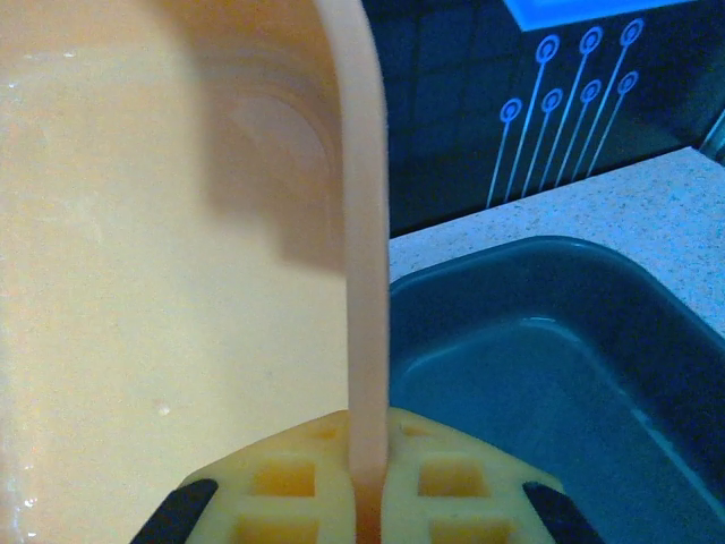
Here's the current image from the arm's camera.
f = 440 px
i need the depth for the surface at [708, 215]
36.5 centimeters
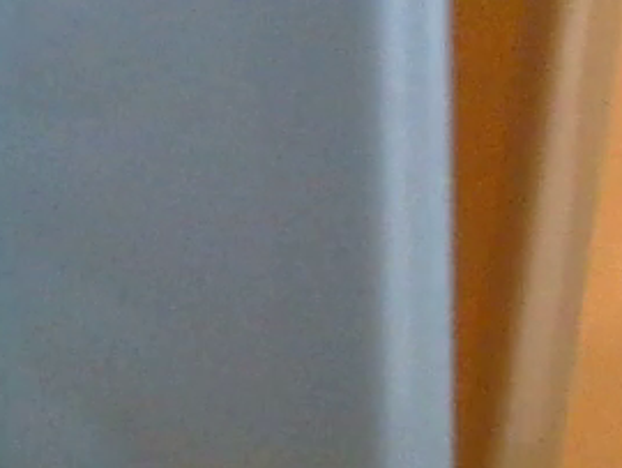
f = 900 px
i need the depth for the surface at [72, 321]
8.7 centimeters
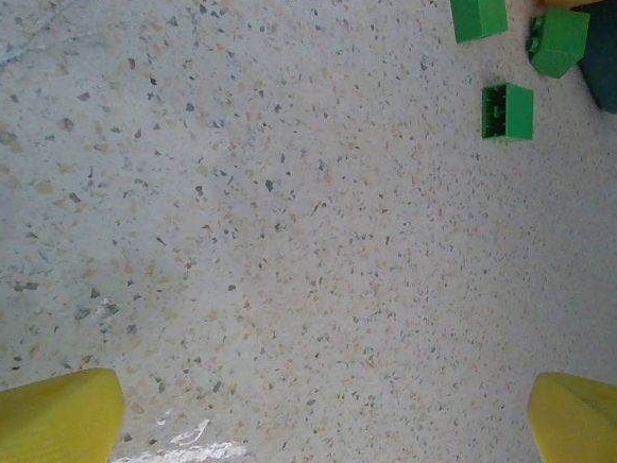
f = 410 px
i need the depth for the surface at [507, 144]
27.7 centimeters
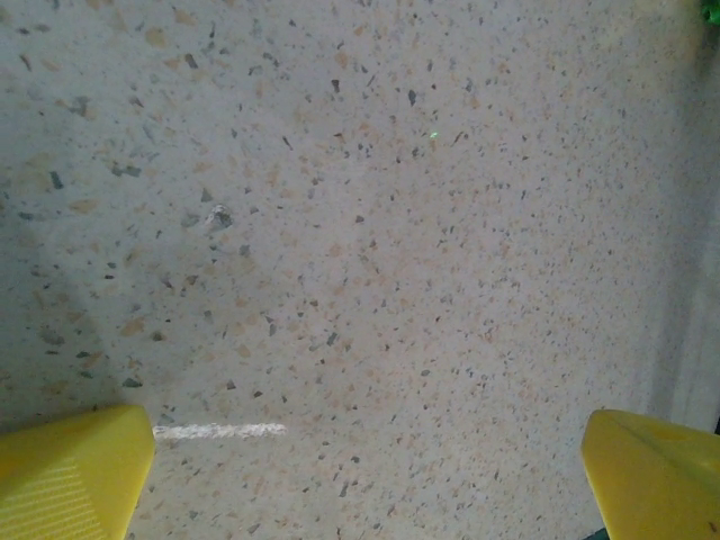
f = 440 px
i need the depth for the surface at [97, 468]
7.7 centimeters
